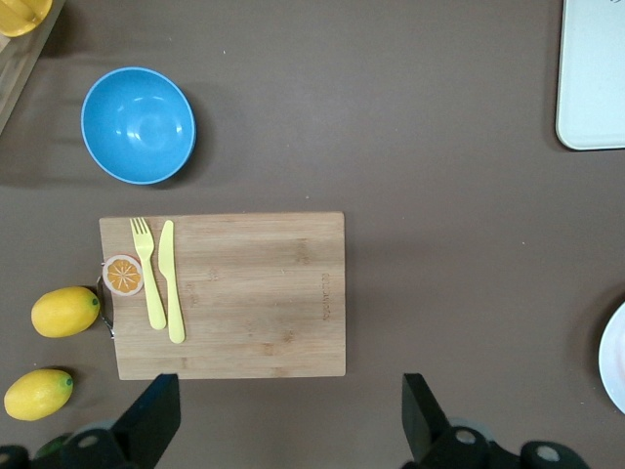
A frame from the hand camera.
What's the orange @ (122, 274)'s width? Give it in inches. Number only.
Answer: 2
